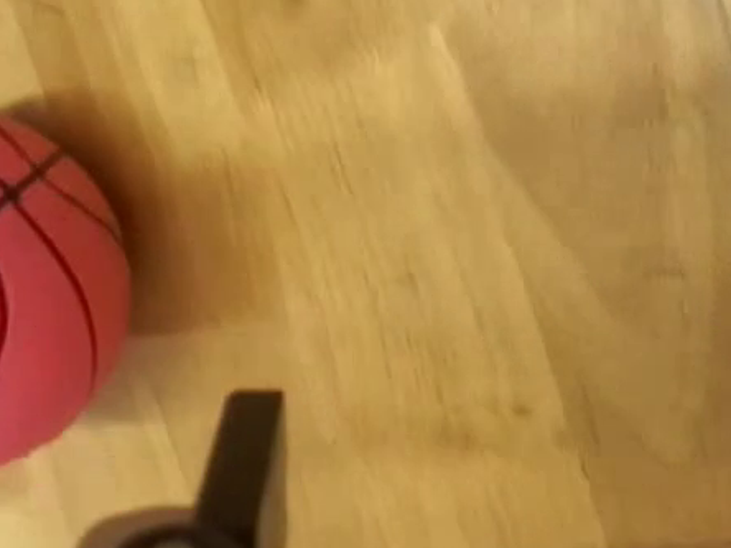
* **real distance point x=501, y=489 to point x=698, y=69:** 143 mm.
* **camera range to point x=269, y=221:** 388 mm.
* **point x=514, y=270 depth value:** 351 mm.
* **point x=45, y=96 observed depth:** 419 mm.
* **point x=501, y=489 z distance from camera:** 375 mm.
